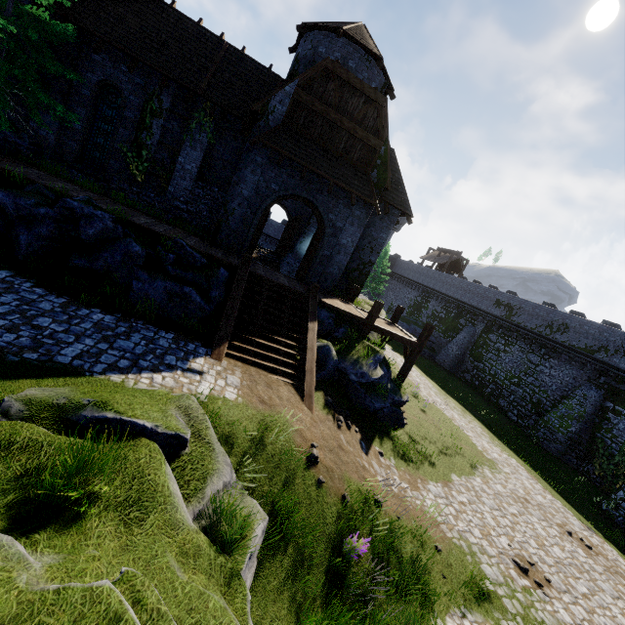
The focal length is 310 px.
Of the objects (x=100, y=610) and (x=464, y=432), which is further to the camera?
(x=464, y=432)

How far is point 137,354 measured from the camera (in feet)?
24.2

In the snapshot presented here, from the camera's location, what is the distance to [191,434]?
555 cm

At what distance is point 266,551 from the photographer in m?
5.82

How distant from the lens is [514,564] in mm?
9578

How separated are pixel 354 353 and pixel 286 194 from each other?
758 centimetres

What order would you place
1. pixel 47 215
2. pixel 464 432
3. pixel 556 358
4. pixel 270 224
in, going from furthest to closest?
pixel 270 224 > pixel 556 358 > pixel 464 432 > pixel 47 215

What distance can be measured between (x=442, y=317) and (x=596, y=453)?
21.3 metres

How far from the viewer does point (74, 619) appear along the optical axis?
2420 mm

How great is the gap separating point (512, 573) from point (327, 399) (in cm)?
727

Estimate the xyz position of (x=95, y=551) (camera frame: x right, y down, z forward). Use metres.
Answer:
(-2.24, 2.46, 3.21)

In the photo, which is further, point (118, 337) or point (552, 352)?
point (552, 352)

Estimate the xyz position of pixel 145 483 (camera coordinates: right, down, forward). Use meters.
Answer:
(-2.19, 2.25, 4.11)

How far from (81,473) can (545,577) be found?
43.1 ft

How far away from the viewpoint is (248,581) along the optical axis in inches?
195

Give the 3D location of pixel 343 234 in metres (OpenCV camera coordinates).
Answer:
(1.50, -3.78, 15.22)

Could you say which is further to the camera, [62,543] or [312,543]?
[312,543]

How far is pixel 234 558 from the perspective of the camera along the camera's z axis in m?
4.36

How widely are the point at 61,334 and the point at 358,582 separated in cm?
812

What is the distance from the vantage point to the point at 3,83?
1123 centimetres

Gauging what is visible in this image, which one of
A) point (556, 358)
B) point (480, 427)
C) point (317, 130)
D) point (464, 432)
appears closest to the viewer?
point (317, 130)

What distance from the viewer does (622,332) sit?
22.8 m

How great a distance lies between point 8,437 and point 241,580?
3537mm
